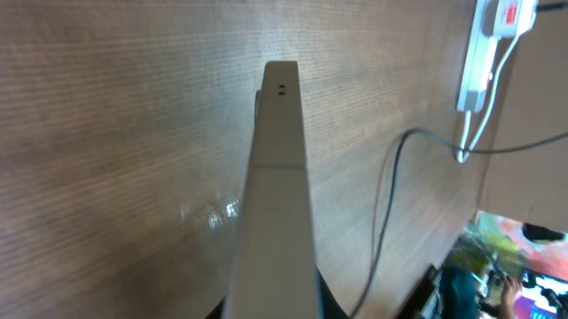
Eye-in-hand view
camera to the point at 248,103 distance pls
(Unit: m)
The depth is 0.144 m.
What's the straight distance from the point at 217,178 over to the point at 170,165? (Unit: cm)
The distance is about 2.6 cm.
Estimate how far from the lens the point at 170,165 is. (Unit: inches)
I'd estimate 4.8 in.
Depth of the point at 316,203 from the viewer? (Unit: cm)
20.8 cm from the camera.
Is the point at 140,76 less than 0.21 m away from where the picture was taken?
yes
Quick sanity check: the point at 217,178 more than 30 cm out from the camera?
no
